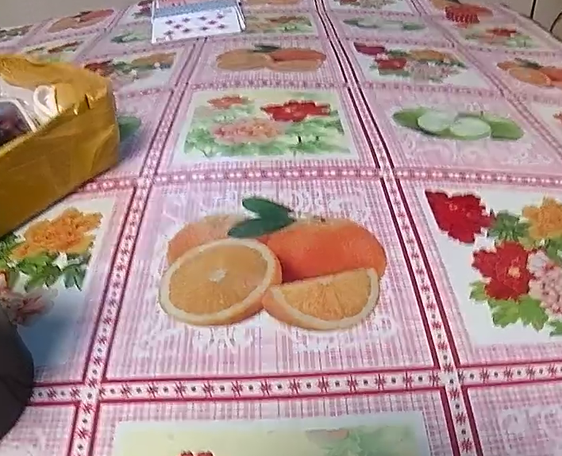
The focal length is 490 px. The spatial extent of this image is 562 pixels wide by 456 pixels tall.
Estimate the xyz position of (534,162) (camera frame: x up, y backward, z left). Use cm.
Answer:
(4.6, -25.5, -14.3)

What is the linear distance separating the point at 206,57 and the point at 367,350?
0.313 meters

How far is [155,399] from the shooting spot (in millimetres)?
143

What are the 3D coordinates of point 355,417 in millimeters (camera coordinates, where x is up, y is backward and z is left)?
(-56, -136, -22)

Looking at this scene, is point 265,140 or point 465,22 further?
point 465,22

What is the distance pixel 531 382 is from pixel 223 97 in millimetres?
253

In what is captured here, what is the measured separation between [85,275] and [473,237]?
164mm

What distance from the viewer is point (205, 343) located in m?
0.160

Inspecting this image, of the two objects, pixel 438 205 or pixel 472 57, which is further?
pixel 472 57

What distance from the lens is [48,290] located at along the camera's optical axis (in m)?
0.183

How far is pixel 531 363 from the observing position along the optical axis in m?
0.149

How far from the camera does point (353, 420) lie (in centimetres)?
13.6

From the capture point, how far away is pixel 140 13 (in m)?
0.550

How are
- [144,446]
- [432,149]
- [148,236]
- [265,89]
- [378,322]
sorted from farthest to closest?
[265,89]
[432,149]
[148,236]
[378,322]
[144,446]

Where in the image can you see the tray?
[35, 158]

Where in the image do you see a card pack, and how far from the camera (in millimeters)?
(198, 15), 474 millimeters

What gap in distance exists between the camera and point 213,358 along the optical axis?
15.5 centimetres

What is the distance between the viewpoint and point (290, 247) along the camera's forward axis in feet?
0.646

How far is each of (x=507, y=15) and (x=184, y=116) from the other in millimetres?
480
